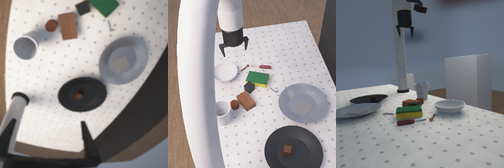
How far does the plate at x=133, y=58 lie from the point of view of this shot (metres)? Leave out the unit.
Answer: 0.461
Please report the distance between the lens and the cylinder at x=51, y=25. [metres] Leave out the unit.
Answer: 0.333
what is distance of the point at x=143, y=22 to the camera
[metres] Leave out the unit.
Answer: 0.375
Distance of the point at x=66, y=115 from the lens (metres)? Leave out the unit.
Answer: 0.645
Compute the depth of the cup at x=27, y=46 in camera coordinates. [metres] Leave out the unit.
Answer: 0.367
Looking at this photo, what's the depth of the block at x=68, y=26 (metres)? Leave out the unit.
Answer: 0.342
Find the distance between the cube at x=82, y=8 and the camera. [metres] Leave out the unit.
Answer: 0.303
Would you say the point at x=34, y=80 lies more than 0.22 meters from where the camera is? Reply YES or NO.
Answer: YES.
